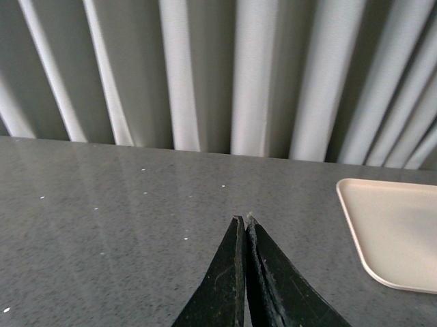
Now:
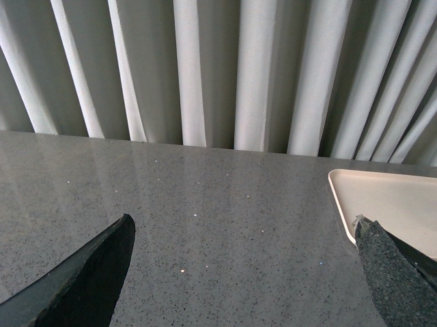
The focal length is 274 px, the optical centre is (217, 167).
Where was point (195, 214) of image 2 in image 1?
[186, 238]
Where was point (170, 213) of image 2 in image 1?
[157, 237]
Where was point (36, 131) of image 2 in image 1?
[11, 135]
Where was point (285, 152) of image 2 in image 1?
[287, 156]
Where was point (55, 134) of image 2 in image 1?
[32, 138]
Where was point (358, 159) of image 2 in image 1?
[369, 164]
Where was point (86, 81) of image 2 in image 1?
[62, 80]
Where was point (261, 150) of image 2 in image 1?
[261, 155]
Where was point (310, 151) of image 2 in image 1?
[316, 156]
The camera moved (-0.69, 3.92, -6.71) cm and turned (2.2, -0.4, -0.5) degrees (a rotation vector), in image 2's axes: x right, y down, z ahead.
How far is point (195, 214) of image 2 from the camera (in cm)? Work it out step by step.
Match in image 1: (186, 238)
Lens distortion: small
With the camera's turn undone = (186, 238) rotated by (-2.2, 0.4, 0.5) degrees = (187, 249)
Disparity in y = 249 - 214 = 35 px
Pixels from centre = 249 - 167 = 82 px
Depth = (focal length * move down - pixels from centre * move ahead) / disparity = (274 * 3.92 - 82 * (-6.71)) / 35 = (1074.08 - (-550.22)) / 35 = 1624.3 / 35 = 46.4 cm
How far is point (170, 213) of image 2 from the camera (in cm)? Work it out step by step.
Match in image 1: (157, 237)
Lens distortion: small
With the camera's turn undone = (157, 237) rotated by (-2.2, 0.4, 0.5) degrees = (158, 248)
Disparity in y = 248 - 213 = 35 px
Pixels from centre = 248 - 167 = 81 px
Depth = (focal length * move down - pixels from centre * move ahead) / disparity = (274 * 3.92 - 81 * (-6.71)) / 35 = (1074.08 - (-543.51)) / 35 = 1617.59 / 35 = 46.2 cm
